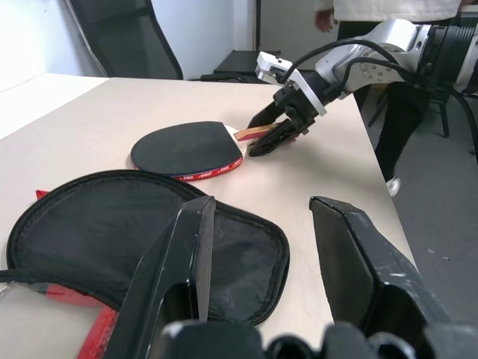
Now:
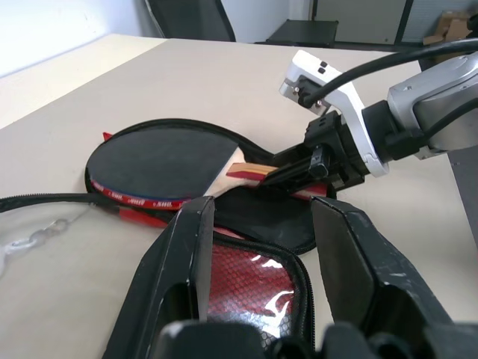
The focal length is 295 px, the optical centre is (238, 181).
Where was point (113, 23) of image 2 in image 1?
[49, 62]
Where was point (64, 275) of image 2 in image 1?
out of view
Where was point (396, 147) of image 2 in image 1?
moved
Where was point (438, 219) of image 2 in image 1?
hidden
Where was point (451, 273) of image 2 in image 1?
hidden
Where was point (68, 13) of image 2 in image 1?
out of view
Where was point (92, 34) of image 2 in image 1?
[25, 74]
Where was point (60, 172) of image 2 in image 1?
out of view
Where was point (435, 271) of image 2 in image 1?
hidden
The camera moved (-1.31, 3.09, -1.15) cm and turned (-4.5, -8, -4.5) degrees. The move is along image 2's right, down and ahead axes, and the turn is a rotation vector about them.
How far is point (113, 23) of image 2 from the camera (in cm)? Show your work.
Same point in image 1: (49, 62)
Lens distortion: small
Corrected for the turn = (49, 62) rotated by (4.5, 8, 4.5) degrees = (107, 32)
Shift in y = 32 - 23 = 9 px, too small to triangulate
Estimated depth ≈ 85.0 cm
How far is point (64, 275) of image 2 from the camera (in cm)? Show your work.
Same point in image 1: out of view, so can't triangulate
Estimated depth ≈ 23.0 cm
